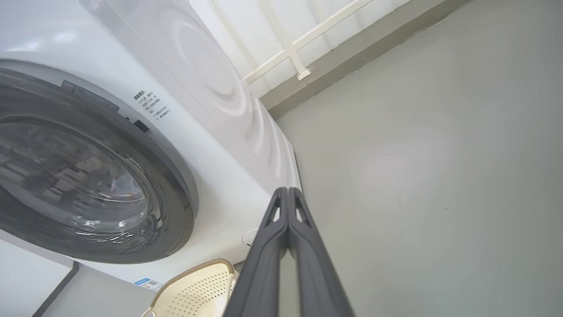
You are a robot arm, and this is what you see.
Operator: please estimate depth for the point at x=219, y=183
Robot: About 411 millimeters.
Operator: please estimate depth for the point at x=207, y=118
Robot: About 368 millimeters.
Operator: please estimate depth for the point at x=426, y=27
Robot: About 873 millimeters.
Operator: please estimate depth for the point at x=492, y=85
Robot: About 503 millimeters.
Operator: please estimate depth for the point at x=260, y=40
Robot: About 1028 millimeters.
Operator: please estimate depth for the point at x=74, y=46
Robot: About 265 millimeters.
